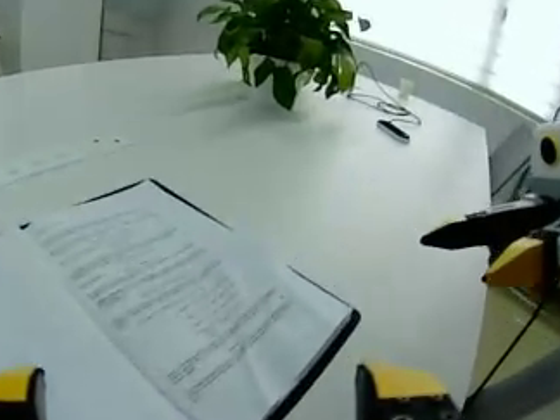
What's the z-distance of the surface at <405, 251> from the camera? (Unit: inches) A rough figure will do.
About 19in

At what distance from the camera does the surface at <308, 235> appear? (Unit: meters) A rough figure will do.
About 0.46m

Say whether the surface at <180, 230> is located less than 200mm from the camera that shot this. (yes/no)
No

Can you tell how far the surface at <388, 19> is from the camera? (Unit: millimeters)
About 2103mm

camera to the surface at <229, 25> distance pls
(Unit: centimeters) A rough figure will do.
About 82cm

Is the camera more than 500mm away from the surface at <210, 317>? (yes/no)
No

